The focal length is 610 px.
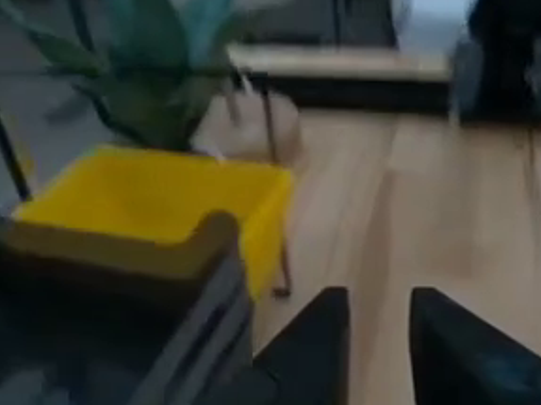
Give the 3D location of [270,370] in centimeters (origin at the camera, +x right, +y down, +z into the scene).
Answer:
(0.0, 2.0, 7.2)

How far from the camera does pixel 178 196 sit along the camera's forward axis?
42.3 cm

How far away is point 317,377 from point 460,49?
72.8 cm

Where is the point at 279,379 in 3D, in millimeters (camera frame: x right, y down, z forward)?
(1, 20, 70)

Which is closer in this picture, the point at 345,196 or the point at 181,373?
the point at 181,373

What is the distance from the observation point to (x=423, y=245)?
0.503 m

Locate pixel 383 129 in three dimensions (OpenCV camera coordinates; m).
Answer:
(0.127, -0.082, 0.672)

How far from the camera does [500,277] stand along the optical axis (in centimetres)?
45.9

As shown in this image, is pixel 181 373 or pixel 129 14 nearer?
pixel 181 373

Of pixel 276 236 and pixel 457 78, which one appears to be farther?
pixel 457 78

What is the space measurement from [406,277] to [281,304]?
100 mm

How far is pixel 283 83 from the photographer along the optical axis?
0.767m

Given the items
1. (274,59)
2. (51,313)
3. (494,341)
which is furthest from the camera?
(274,59)

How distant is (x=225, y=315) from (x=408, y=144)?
1.429 ft

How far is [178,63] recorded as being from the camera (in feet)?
1.349

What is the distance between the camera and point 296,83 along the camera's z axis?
0.762m

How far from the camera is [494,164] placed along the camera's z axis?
58.8 cm

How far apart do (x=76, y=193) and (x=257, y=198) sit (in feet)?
0.409

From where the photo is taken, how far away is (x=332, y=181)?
599 mm

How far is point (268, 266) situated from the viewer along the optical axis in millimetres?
402

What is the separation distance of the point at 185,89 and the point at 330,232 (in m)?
0.187

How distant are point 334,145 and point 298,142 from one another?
0.128 feet

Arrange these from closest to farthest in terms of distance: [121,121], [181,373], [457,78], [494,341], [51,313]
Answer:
[494,341]
[181,373]
[51,313]
[121,121]
[457,78]
